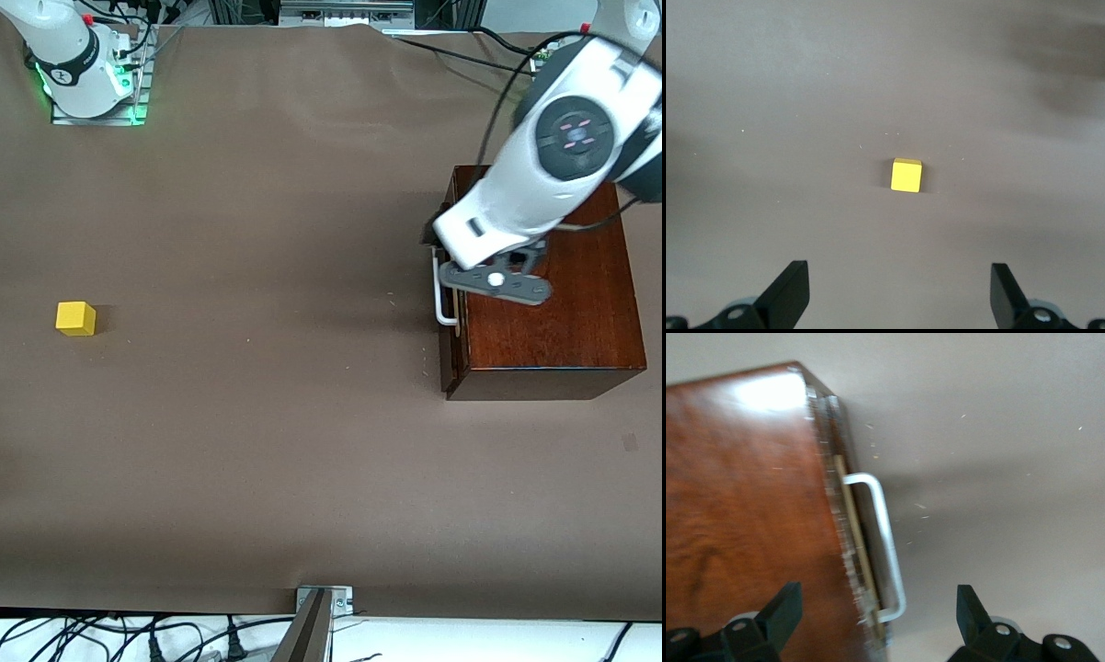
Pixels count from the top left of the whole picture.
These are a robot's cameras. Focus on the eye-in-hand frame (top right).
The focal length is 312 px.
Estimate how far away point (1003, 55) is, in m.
0.561
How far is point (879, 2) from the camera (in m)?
0.542
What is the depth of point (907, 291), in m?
0.639
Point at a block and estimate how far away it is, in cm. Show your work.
Location: (907, 174)
Edge pixels: (904, 190), (908, 159)
Size in the image = √((908 - 904)² + (190 - 159)²) = 31 px
Real size ≈ 5.8 cm
Depth = focal length × real size / size in the image = 312 × 5.8 / 31 = 58.4 cm
